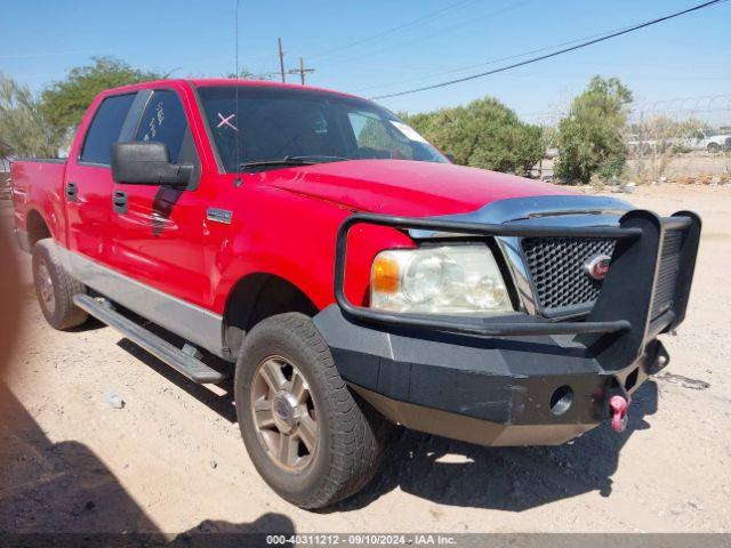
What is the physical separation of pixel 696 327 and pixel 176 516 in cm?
470

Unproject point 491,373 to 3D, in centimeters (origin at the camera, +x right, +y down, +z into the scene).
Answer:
(42, 33, 204)

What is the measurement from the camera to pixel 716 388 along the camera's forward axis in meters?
4.11

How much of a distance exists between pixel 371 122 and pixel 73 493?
9.22ft

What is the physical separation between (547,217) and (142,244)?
2442 mm

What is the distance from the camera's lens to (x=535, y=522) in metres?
2.71

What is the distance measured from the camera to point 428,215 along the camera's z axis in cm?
231

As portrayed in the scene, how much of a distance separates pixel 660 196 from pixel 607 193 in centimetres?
210

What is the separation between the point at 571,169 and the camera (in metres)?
25.0

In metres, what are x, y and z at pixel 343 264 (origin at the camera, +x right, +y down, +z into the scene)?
(-0.08, -0.04, 2.25)

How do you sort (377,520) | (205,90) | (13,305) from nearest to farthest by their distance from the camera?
(13,305) < (377,520) < (205,90)

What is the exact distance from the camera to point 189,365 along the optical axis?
331cm

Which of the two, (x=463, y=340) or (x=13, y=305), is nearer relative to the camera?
(x=13, y=305)

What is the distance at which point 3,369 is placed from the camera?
2.87 ft

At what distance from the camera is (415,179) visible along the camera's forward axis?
2.76 metres

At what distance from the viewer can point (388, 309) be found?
2.22 meters

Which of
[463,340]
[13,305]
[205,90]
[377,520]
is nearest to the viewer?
[13,305]

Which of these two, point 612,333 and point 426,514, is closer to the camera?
point 612,333

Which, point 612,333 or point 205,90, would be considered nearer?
point 612,333

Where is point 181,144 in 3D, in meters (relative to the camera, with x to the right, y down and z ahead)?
(-1.05, -0.74, 3.50)

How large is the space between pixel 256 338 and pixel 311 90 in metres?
1.94

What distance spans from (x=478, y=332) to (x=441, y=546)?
3.56ft

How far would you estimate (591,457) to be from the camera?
10.7 ft
